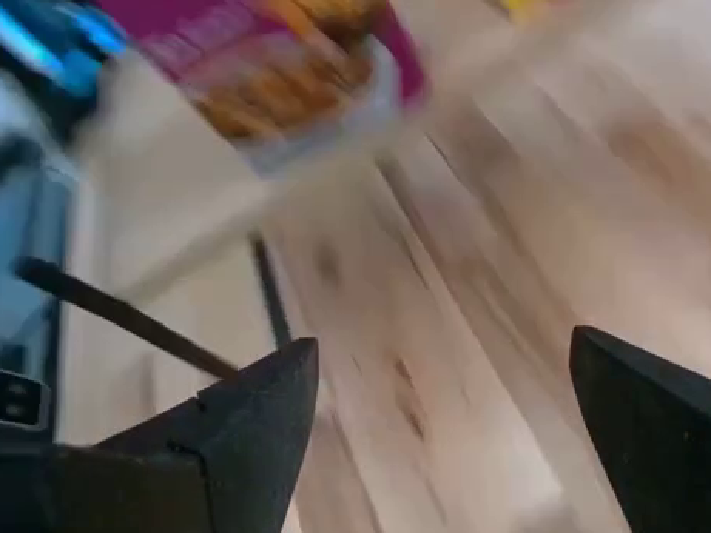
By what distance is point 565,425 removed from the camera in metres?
0.240

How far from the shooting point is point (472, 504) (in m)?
0.241

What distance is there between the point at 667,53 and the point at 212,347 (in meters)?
0.381

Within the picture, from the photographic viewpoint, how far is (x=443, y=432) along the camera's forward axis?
0.872 ft

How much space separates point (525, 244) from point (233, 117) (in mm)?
196

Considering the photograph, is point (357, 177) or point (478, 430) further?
point (357, 177)

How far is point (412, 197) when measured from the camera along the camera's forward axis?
36.1 centimetres

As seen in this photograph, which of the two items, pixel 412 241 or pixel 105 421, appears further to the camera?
pixel 105 421

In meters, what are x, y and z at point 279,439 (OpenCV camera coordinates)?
(-0.012, 0.029, 0.085)

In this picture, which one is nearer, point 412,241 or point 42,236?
point 412,241

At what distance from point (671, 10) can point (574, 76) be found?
0.278ft

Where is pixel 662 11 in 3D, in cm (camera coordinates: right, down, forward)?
(22.4, -18.7, 34.6)

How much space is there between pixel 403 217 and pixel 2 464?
1.071 ft

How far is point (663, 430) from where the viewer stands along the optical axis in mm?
70

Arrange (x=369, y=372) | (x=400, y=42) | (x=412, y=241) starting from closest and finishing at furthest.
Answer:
(x=400, y=42) → (x=369, y=372) → (x=412, y=241)

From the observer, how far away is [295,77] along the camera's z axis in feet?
0.535

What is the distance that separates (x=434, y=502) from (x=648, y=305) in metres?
0.149

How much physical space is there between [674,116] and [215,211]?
280 millimetres

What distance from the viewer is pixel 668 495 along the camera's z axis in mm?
69

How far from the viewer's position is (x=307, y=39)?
0.504ft

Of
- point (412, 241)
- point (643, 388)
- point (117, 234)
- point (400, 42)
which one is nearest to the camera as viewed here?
point (643, 388)

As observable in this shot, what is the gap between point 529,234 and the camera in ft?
0.991

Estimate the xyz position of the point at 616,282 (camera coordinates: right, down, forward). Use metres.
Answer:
(0.141, 0.009, 0.262)
